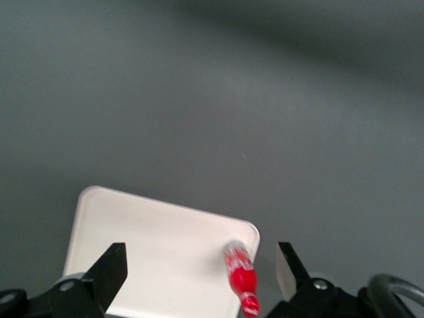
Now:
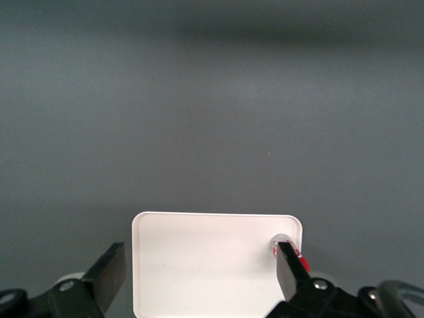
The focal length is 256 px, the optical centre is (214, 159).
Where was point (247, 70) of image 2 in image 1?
[241, 64]
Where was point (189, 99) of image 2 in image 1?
[174, 77]
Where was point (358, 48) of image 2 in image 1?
[354, 72]
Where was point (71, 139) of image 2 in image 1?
[31, 88]
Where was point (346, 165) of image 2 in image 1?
[316, 185]
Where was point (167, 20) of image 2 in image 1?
out of view
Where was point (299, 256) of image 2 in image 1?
[249, 266]
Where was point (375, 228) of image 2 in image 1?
[328, 253]
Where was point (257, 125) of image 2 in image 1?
[238, 123]
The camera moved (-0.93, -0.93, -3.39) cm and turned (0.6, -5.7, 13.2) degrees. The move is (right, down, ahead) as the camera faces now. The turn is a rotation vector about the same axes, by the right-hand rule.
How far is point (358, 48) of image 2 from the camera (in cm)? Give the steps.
In image 1: (354, 72)
Lens distortion: small
Without the rotation = (354, 72) rotated by (-0.6, 5.7, -13.2) degrees = (363, 36)
Parallax in y = 36 − 48 = -12 px
Pixels from centre = 36 − 159 = -123 px
Depth = (focal length × move down − pixels from centre × move ahead) ÷ parallax = (256 × (-0.93) − (-123) × (-3.39)) ÷ (-12) = (-238.08 − 416.97) ÷ (-12) = -655.05 ÷ (-12) = 54.6 cm
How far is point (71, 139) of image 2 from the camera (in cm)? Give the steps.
In image 1: (31, 88)
Lens distortion: small
Without the rotation = (31, 88) rotated by (-0.6, 5.7, -13.2) degrees = (57, 133)
Parallax in x = 57 − 71 = -14 px
Pixels from centre = 57 − 214 = -157 px
Depth = (focal length × move right − pixels from centre × move ahead) ÷ parallax = (256 × (-0.93) − (-157) × (-3.39)) ÷ (-14) = (-238.08 − 532.23) ÷ (-14) = -770.31 ÷ (-14) = 55.0 cm
